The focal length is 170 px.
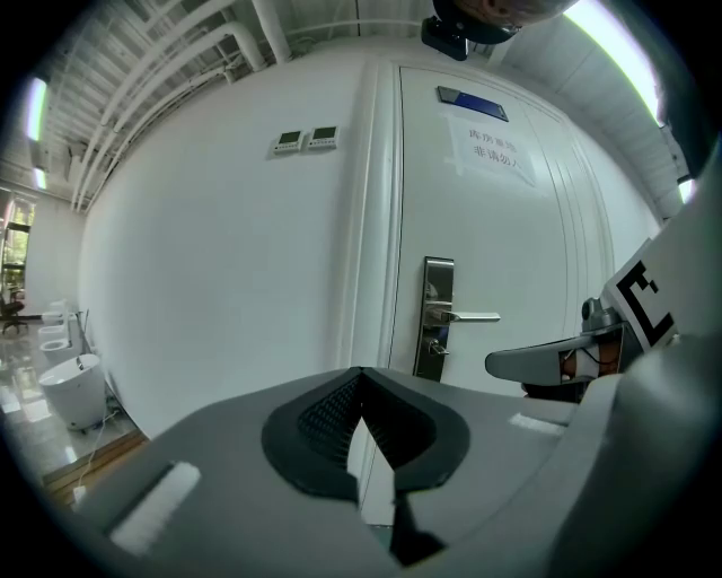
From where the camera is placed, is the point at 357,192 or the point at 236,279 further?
the point at 236,279

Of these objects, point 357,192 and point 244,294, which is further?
point 244,294

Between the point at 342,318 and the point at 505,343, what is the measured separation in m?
0.425

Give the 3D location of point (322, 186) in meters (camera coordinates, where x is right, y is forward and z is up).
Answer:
(-0.097, 0.394, 0.257)

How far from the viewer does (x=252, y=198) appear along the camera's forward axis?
16.16 inches

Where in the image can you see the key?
(437,347)

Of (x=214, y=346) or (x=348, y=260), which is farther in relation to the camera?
(x=214, y=346)

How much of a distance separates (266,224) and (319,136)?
0.994 ft

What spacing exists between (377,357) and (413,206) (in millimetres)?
368

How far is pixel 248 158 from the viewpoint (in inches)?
16.47

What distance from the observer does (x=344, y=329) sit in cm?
36.0

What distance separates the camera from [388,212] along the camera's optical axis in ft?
1.231

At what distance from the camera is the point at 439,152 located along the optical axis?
14.92 inches

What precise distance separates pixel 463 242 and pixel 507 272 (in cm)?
14.7

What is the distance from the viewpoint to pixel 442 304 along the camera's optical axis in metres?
0.359

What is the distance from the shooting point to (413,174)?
15.12 inches

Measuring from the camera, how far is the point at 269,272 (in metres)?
0.397

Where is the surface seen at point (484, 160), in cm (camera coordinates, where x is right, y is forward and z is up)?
(36.7, 36.7, 37.3)
